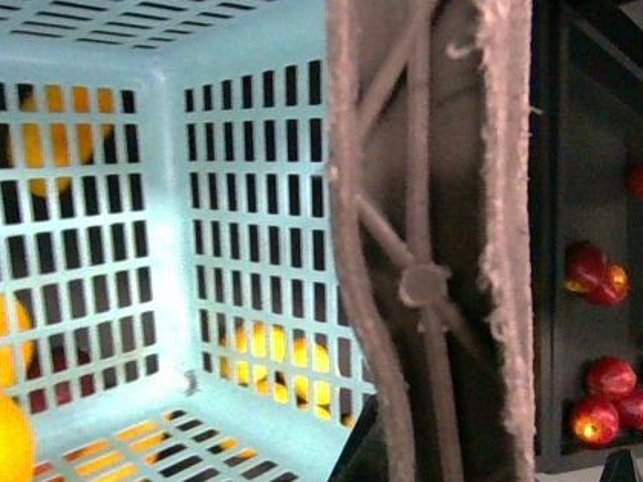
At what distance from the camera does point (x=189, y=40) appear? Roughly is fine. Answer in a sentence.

That's 31 cm.

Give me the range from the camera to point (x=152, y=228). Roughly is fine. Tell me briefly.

Roughly 35 cm from the viewpoint.

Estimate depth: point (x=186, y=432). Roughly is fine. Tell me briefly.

Estimated at 33 cm.

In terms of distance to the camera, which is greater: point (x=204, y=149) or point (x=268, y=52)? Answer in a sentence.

Point (x=204, y=149), it's more distant.

